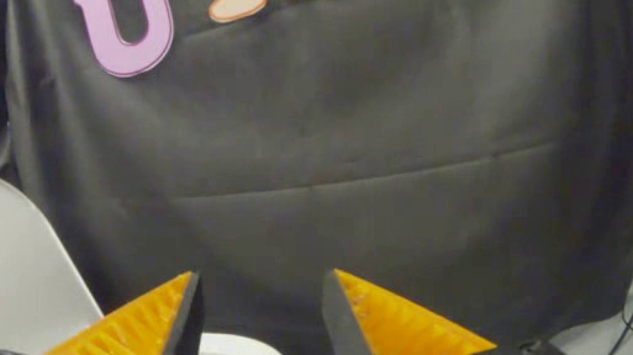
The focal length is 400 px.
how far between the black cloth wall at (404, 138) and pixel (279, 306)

The distance from the black cloth wall at (404, 138) to pixel (279, 306) is 439 millimeters.

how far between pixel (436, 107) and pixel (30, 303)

The distance from pixel (436, 107) to pixel (30, 303) is 857 millimeters.

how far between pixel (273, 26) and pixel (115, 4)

The distance from pixel (273, 26) to pixel (115, 4) is 418 millimeters.

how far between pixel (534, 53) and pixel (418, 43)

The distance from pixel (534, 53) to pixel (418, 43) is 213 millimeters.

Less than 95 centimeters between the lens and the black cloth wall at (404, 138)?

Yes

